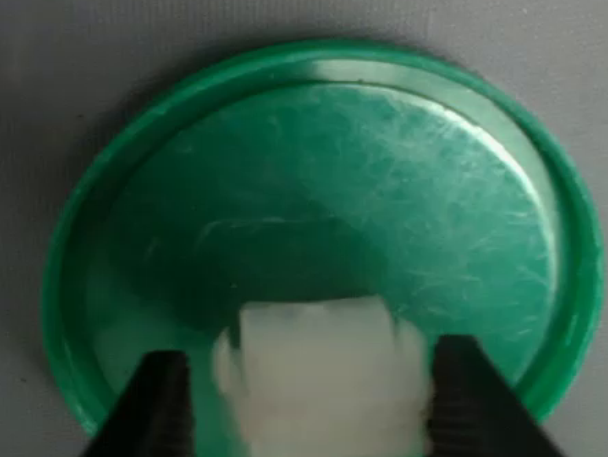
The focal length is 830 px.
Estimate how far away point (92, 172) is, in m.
0.116
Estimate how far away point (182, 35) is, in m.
0.115
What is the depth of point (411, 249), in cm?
12.7
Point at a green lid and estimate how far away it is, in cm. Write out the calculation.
Pixel: (396, 163)
Opposite edges: (44, 274), (603, 274)
Span in the image = 603 - 44 = 559 px
True span: about 8.4 cm
Depth = focal length * true span / span in the image = 830 * 8.4 / 559 = 12.5 cm
